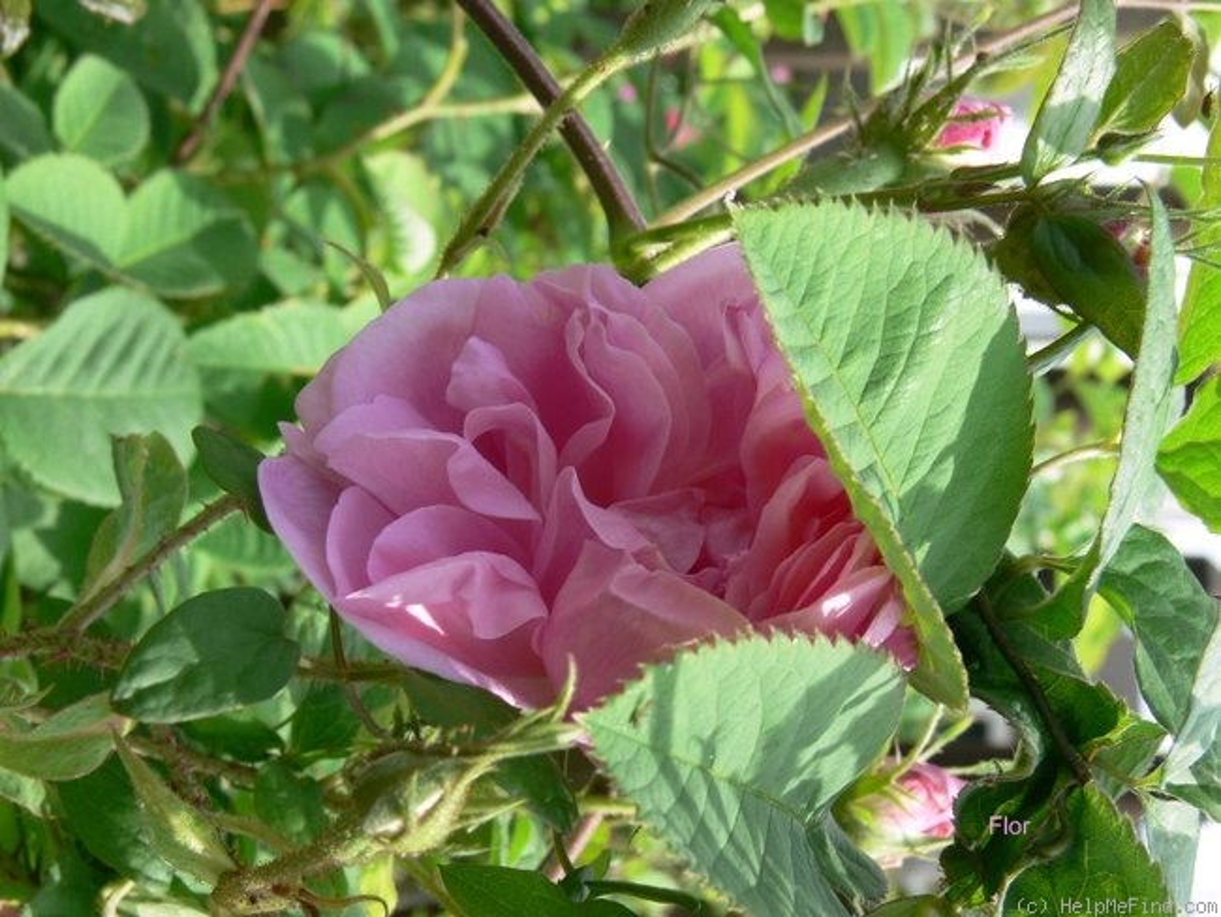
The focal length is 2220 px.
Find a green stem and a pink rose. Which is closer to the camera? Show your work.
Green stem: pixel (521, 160), depth ≈ 30.2 cm
Pink rose: pixel (570, 480), depth ≈ 25.8 cm
Depths: 25.8 < 30.2
Answer: pink rose
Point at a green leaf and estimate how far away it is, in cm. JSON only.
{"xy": [904, 393], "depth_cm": 24.2}
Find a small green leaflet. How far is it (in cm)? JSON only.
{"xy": [207, 658], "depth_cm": 28.2}
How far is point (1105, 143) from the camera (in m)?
0.291
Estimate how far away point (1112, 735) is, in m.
0.263
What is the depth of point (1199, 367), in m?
0.291
